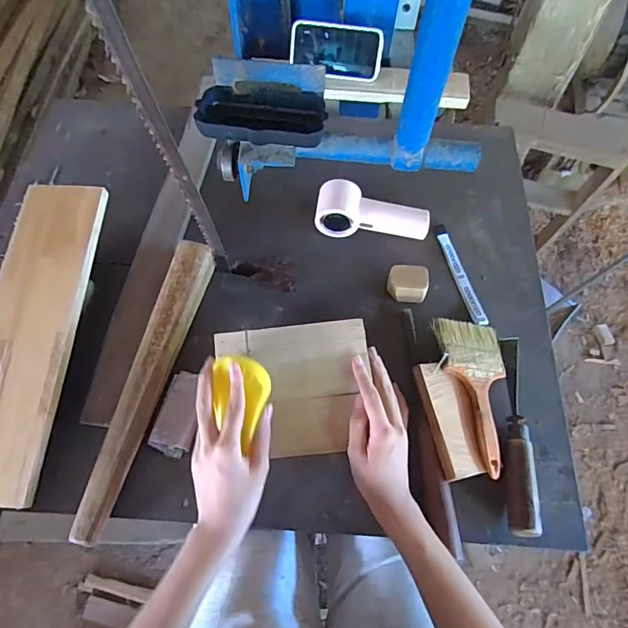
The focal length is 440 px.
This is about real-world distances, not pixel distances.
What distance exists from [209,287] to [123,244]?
0.541 feet

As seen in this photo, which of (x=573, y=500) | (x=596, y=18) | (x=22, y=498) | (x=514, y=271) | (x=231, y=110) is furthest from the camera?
(x=596, y=18)

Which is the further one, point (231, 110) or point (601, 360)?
point (601, 360)

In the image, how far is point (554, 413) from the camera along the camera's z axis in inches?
21.94

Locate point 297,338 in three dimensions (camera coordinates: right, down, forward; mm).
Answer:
(-19, 28, 507)

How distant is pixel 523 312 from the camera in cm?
60.6

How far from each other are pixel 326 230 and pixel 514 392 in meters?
0.332

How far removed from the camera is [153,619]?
377 mm

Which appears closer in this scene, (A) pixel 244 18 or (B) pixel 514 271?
(B) pixel 514 271

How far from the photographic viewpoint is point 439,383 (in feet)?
1.743

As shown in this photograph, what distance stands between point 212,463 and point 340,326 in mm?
200

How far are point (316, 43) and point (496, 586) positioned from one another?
130.7 cm

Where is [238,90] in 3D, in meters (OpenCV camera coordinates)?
(-0.068, -0.201, 0.399)

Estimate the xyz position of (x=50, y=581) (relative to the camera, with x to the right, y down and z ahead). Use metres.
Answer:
(-0.647, 0.658, 1.090)

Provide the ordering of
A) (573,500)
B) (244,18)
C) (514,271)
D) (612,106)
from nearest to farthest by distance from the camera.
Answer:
(573,500) < (514,271) < (244,18) < (612,106)

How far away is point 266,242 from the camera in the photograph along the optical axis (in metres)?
0.638

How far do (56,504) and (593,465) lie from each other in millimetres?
1379

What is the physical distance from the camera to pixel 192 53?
5.989 ft

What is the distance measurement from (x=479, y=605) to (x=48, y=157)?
32.75 inches

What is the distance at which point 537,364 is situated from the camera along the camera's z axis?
0.579 metres

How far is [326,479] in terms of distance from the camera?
535 millimetres

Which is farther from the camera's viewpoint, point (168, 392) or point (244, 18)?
point (244, 18)

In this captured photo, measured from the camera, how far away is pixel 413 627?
0.458m
